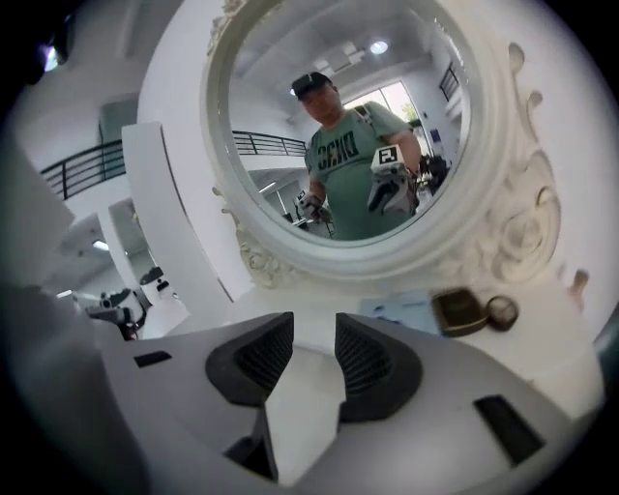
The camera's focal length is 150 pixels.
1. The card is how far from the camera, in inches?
7.3 in
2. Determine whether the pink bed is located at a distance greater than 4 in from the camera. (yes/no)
I can't spot any pink bed.
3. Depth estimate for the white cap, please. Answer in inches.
I can't tell, because I don't see any white cap.
